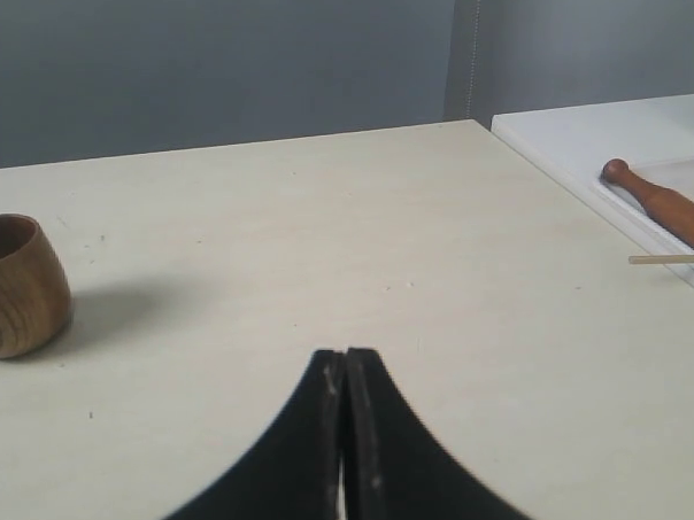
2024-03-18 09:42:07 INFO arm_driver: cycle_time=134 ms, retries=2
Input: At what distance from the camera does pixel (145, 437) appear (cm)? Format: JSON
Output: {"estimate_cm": 32.5}
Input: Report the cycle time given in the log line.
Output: 134 ms
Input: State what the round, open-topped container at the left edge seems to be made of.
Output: It seems to be made of wood.
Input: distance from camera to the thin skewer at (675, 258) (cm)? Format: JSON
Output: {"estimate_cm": 42.4}
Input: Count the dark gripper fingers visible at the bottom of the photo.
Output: There are two dark gripper fingers.
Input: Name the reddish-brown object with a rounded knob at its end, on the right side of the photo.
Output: a turned handle or pestle-like stick
